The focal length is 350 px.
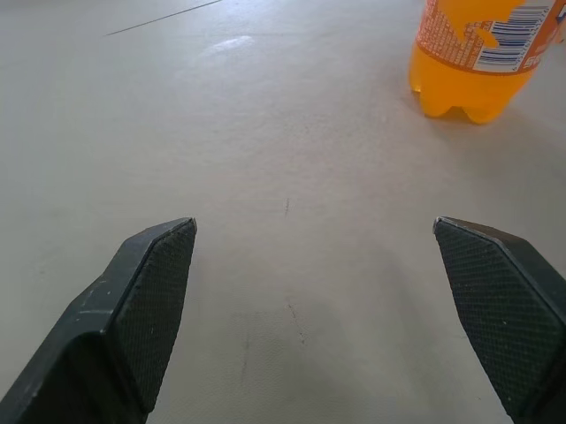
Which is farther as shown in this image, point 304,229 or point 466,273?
point 304,229

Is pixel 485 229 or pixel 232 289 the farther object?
pixel 232 289

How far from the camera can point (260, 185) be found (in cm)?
15.3

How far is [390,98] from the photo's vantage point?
7.89 inches

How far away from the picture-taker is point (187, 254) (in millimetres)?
98

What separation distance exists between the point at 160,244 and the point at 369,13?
28.4 centimetres

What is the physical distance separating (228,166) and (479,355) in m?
0.12

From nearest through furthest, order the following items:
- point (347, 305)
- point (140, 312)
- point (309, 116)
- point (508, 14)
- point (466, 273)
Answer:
point (140, 312)
point (466, 273)
point (347, 305)
point (508, 14)
point (309, 116)

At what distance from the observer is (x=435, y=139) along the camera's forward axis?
0.18 meters

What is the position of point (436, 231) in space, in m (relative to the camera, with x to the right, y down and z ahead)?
(0.046, 0.006, 0.104)

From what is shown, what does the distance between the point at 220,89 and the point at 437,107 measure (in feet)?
0.40

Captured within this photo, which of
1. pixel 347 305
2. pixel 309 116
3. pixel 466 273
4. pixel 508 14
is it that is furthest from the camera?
pixel 309 116

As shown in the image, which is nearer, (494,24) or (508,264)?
(508,264)

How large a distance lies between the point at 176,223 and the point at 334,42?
20.6 cm

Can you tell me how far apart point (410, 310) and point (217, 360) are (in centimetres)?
6.3

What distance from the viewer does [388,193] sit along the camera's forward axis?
0.15 metres

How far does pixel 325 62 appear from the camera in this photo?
0.23 m

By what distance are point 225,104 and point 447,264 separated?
14.4 centimetres

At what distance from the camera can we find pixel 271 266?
0.13 metres

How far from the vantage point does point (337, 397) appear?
0.10 metres

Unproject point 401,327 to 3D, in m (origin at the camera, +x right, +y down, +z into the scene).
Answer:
(0.037, 0.036, 0.110)

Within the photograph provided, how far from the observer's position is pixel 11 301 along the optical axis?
0.11 m

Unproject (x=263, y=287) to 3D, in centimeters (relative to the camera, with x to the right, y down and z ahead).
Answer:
(-0.7, 2.6, 12.0)
